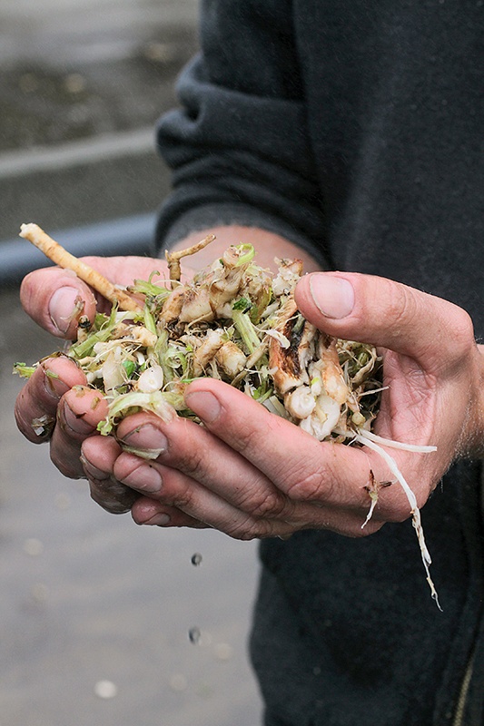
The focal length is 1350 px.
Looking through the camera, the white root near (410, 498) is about 0.509 meters away.
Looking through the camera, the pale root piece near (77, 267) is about 0.580 meters away.
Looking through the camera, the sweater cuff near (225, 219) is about 0.677 meters away.
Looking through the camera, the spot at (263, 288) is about 0.549 meters away.
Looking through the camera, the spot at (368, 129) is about 0.632 meters away.
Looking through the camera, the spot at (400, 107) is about 0.611 meters away.
